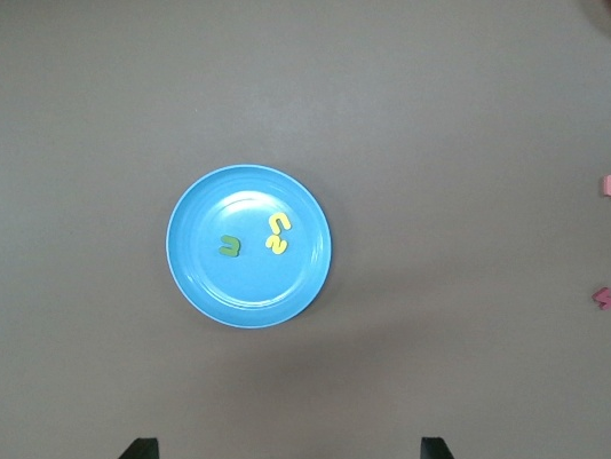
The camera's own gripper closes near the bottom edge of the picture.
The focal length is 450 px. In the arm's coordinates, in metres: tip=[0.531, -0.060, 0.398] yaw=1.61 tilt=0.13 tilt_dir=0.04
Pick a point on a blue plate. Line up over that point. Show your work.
Blue plate: at (196, 286)
Where the gripper would land: (310, 261)
Error right in the picture ≈ -0.141 m
Error up in the picture ≈ -0.027 m
Picture right, in the arm's axes = (cos(yaw), sin(yaw)) = (cos(1.61), sin(1.61)) = (-0.039, 0.999)
Picture up, in the arm's axes = (-sin(yaw), cos(yaw)) = (-0.999, -0.039)
Move = error right × picture right + error up × picture up = -0.141 × (-0.039, 0.999) + (-0.027) × (-0.999, -0.039) = (0.032, -0.140) m
New position = tip + move = (0.531, -0.060) + (0.032, -0.140) = (0.563, -0.200) m
Length of the move = √(0.032² + (-0.140)²) = 0.144 m
Lined up before moving (within 0.02 m)? 0.144 ≥ 0.02, so no
